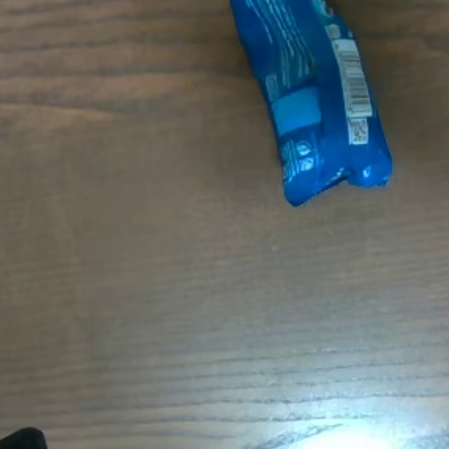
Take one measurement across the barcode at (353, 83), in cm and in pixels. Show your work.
Physical size ≈ 3.6 cm
Opposite edges: (346, 39), (360, 117)
Size in the image = √((360 − 346)² + (117 − 39)²) = 79 px
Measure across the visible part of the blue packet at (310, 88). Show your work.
Physical size ≈ 4.6 cm
Opposite edges: (266, 101), (363, 73)
Size in the image = √((363 − 266)² + (101 − 73)²) = 101 px
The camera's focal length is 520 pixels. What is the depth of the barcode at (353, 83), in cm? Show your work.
Distance from the camera = focal length × physical size ÷ size in the image = 520 × 3.6 ÷ 79 = 23.7 cm
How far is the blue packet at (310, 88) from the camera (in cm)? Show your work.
Distance from the camera = focal length × physical size ÷ size in the image = 520 × 4.6 ÷ 101 = 23.7 cm
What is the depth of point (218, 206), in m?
0.272
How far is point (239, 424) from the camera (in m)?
0.280
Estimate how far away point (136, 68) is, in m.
0.269
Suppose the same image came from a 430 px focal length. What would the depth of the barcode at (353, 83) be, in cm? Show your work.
Distance from the camera = focal length × physical size ÷ size in the image = 430 × 3.6 ÷ 79 = 19.6 cm
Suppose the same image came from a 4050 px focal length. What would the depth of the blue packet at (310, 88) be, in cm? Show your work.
Distance from the camera = focal length × physical size ÷ size in the image = 4050 × 4.6 ÷ 101 = 184.5 cm
